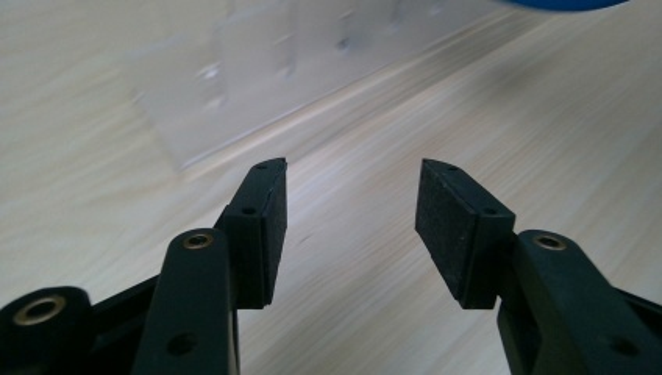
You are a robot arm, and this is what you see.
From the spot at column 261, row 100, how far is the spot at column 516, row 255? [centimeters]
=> Just about 14.4 cm.
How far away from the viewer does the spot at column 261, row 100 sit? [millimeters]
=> That's 179 mm.
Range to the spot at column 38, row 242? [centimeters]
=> Estimated at 15.4 cm.
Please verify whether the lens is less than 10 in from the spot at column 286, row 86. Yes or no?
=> yes
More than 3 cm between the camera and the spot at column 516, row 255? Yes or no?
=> yes
